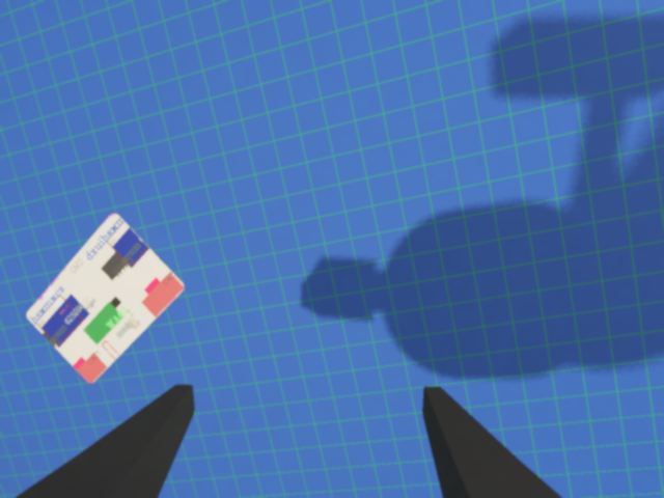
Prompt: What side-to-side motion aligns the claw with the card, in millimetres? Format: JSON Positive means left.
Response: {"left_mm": 116}

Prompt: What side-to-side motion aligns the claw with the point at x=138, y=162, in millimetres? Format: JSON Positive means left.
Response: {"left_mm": 91}

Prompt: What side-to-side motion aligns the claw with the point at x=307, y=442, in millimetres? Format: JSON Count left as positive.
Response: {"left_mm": 6}

